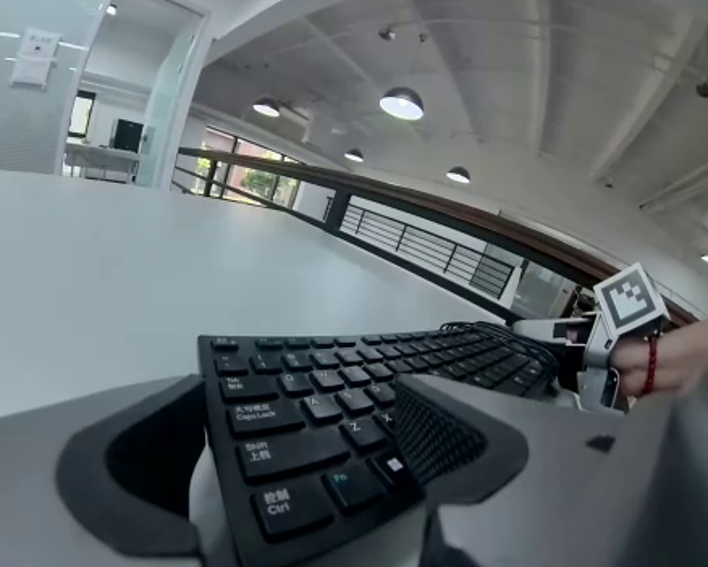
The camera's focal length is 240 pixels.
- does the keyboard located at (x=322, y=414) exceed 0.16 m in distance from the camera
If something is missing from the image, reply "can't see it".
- No
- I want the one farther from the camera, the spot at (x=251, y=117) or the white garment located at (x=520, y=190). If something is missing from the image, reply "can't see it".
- can't see it
